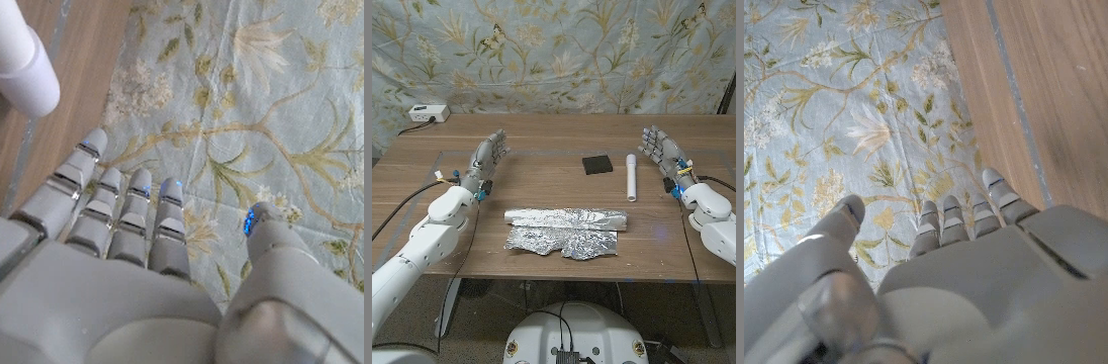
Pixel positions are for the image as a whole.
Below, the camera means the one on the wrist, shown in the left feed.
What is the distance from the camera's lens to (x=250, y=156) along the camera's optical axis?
0.514 m

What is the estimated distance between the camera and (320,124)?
51.8 cm

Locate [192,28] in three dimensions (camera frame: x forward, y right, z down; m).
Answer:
(0.514, 0.014, -0.240)

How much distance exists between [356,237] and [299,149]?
170 millimetres

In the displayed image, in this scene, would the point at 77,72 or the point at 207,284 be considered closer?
the point at 77,72

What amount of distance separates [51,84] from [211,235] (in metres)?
0.387

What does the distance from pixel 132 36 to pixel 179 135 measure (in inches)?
7.23

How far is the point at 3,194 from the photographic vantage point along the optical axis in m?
0.222

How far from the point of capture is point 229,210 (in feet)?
1.689

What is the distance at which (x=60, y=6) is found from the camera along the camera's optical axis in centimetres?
24.1

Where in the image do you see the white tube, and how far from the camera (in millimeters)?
(7, 40), 133 millimeters

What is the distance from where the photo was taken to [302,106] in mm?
516

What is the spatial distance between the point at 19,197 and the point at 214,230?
1.105ft

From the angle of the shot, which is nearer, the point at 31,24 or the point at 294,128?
the point at 31,24

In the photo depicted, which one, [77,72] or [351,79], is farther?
[351,79]

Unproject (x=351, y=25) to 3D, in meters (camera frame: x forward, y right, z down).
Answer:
(0.517, 0.269, -0.232)

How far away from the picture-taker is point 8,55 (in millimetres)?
140

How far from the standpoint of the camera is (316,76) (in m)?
0.515
